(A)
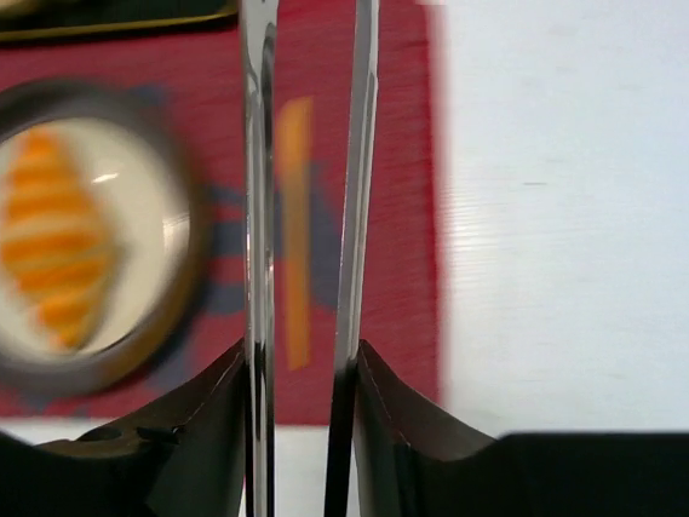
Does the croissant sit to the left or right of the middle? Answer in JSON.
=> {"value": "left"}
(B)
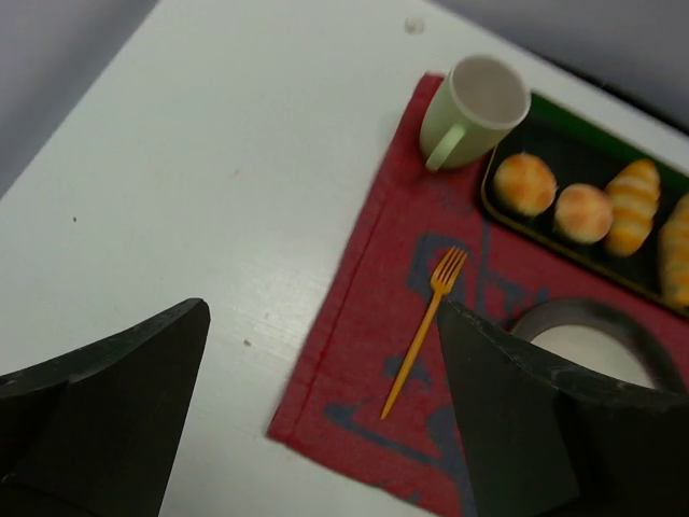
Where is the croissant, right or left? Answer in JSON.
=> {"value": "right"}
